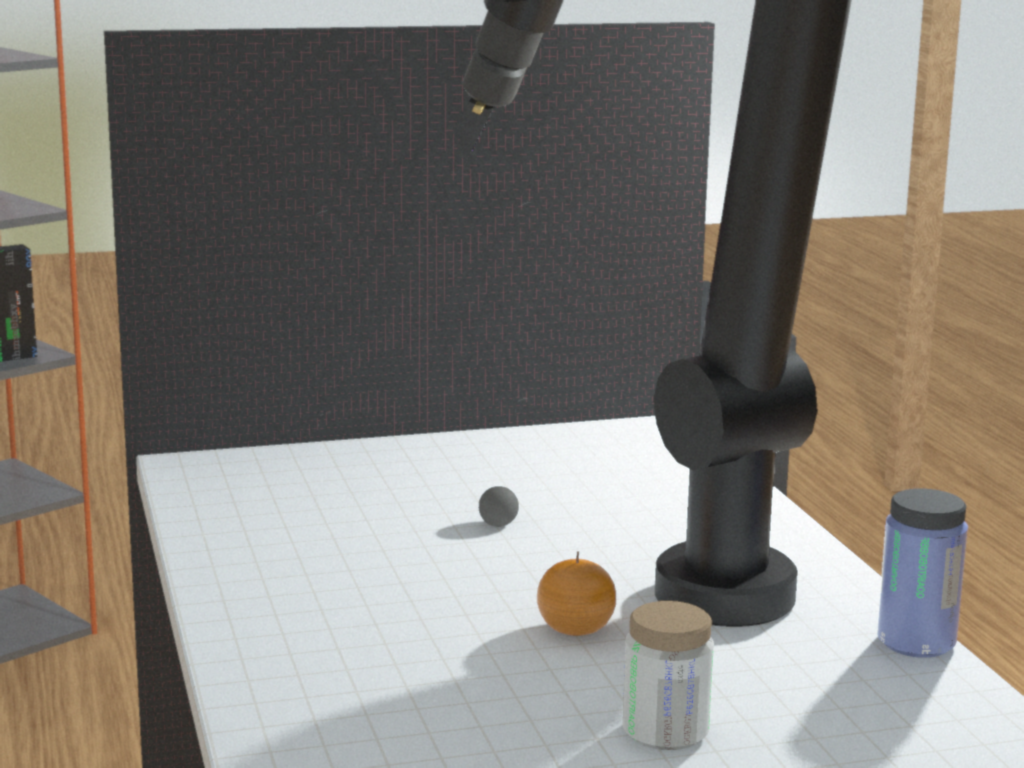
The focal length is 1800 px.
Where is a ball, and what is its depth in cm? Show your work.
Pixel: (498, 506)
Opposite edges: (478, 506), (518, 506)
Span in the image = 518 − 478 = 40 px
Physical span ≈ 3.8 cm
Depth = focal length × physical span ÷ span in the image = 1800 × 3.8 ÷ 40 = 171.0 cm
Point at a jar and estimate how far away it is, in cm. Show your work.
Pixel: (668, 675)
Opposite edges: (665, 749), (671, 601)
Span in the image = √((671 − 665)² + (749 − 601)²) = 148 px
Physical span ≈ 10.8 cm
Depth = focal length × physical span ÷ span in the image = 1800 × 10.8 ÷ 148 = 131.4 cm
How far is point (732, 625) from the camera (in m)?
1.530
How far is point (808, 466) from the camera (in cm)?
392.0
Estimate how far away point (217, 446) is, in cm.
194.9
